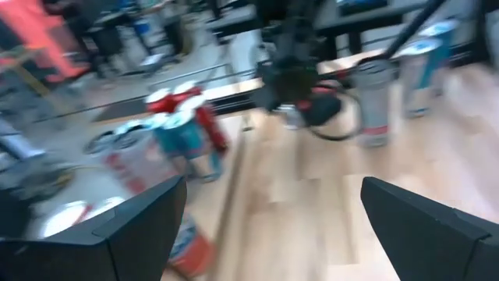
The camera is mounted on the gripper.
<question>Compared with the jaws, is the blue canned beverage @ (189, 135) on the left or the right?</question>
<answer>Left</answer>
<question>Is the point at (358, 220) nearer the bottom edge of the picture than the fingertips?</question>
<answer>Yes</answer>
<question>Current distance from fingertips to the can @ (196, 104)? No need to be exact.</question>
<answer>38 cm</answer>
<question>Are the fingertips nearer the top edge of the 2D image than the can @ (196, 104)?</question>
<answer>No</answer>
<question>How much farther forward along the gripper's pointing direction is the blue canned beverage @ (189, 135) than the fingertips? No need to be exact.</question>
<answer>29 cm</answer>
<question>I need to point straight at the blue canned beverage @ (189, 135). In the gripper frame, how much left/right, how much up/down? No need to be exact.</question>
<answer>Left 11 cm and down 7 cm</answer>
